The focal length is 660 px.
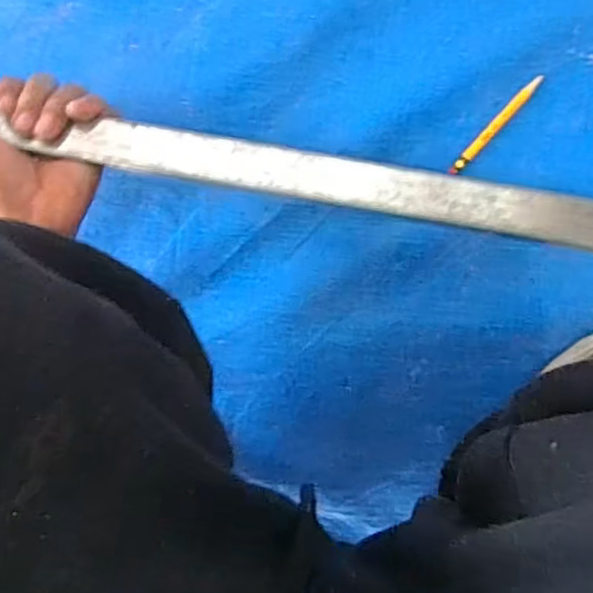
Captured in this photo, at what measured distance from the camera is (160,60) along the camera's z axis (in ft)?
1.71

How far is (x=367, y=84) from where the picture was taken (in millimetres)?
531

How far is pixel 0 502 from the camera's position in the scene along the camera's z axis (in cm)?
28.1

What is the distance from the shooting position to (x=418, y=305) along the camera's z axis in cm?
57.1

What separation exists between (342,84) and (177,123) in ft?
0.46

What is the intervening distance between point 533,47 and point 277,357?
1.104 feet

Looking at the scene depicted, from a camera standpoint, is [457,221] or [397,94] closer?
[457,221]

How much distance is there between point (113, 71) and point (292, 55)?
5.79 inches

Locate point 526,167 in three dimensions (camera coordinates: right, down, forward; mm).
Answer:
(194, -110, 555)

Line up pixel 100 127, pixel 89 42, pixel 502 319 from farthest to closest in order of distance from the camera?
1. pixel 502 319
2. pixel 89 42
3. pixel 100 127

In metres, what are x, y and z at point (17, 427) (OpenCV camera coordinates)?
(-0.121, 0.056, 0.285)

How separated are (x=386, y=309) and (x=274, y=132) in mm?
179

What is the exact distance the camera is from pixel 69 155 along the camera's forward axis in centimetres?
45.0

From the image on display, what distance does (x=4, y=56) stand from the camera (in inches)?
20.58

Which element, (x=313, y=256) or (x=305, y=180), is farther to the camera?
(x=313, y=256)

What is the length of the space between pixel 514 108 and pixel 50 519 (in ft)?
1.51

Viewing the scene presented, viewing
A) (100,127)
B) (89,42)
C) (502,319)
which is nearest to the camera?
(100,127)

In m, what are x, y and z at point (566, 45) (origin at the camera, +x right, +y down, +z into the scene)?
(0.221, -0.206, 0.531)

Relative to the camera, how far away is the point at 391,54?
0.53 metres

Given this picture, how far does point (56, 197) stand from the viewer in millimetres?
438

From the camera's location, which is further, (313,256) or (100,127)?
(313,256)

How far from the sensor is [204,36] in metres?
0.52

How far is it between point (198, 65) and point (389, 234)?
212 millimetres
